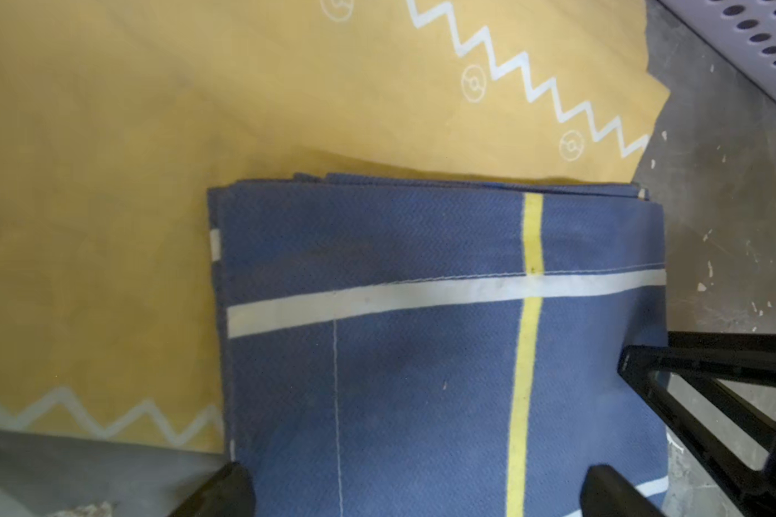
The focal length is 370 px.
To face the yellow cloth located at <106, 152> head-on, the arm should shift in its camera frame up.
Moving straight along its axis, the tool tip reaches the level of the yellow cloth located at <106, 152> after 4 centimetres.
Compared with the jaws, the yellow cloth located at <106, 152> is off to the left.
